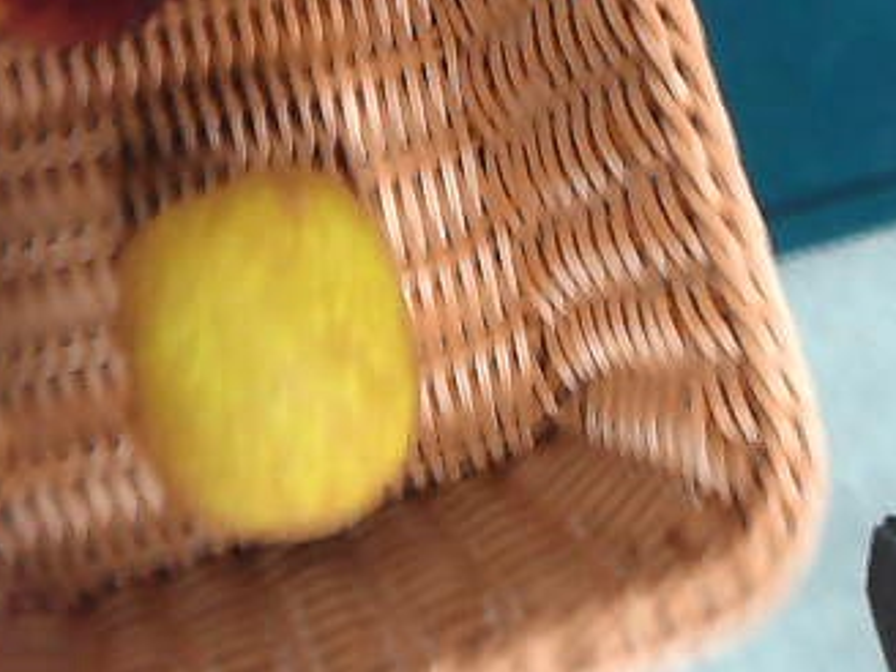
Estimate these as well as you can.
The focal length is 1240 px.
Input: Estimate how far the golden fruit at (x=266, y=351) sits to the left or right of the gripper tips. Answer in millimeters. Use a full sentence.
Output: The side-to-side move that centers the gripper on the golden fruit at (x=266, y=351) is 28 mm to the left.
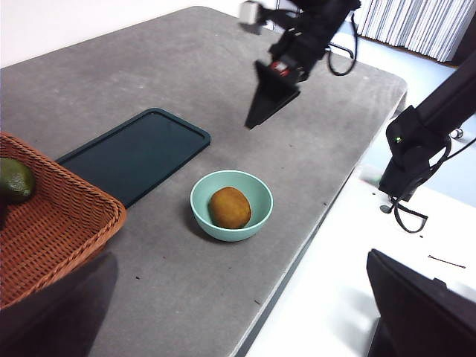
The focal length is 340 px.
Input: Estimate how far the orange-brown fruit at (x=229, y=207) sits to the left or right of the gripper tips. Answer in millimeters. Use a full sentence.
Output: The side-to-side move that centers the gripper on the orange-brown fruit at (x=229, y=207) is 22 mm to the left.
